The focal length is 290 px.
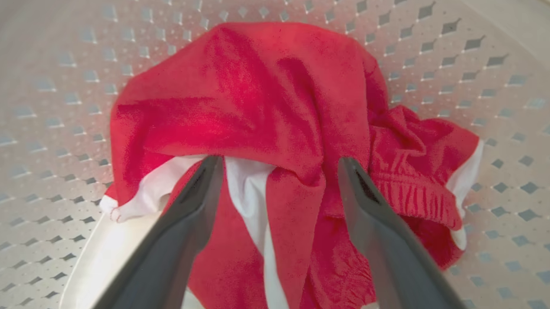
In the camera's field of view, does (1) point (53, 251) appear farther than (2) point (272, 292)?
Yes

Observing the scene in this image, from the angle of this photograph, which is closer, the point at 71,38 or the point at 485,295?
the point at 71,38

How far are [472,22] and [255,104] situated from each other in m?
0.090

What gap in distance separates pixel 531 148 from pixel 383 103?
6.7 centimetres

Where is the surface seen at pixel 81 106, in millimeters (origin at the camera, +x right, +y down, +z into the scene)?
(-86, -22, 126)

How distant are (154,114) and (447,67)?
14.1cm

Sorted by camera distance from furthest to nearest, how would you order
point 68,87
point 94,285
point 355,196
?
point 94,285 → point 68,87 → point 355,196

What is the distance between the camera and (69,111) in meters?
0.122

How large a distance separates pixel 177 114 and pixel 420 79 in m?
0.122

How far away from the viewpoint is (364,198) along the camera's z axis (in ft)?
0.276

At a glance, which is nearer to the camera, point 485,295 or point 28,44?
point 28,44

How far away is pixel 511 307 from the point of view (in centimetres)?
12.2

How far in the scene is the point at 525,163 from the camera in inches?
5.07

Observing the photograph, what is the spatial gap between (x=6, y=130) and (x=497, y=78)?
0.194 m

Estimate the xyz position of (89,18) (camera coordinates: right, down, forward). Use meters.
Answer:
(-0.070, -0.051, 0.105)

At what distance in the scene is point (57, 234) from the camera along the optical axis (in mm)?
149

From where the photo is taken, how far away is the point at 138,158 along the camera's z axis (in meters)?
0.157

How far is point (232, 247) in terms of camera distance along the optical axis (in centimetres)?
13.6

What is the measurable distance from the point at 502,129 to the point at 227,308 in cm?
15.5

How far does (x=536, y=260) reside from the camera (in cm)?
12.0

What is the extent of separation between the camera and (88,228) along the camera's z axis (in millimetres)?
170

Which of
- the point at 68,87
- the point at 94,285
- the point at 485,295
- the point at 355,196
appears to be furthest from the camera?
the point at 94,285

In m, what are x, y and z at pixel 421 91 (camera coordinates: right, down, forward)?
(0.077, -0.033, 0.150)
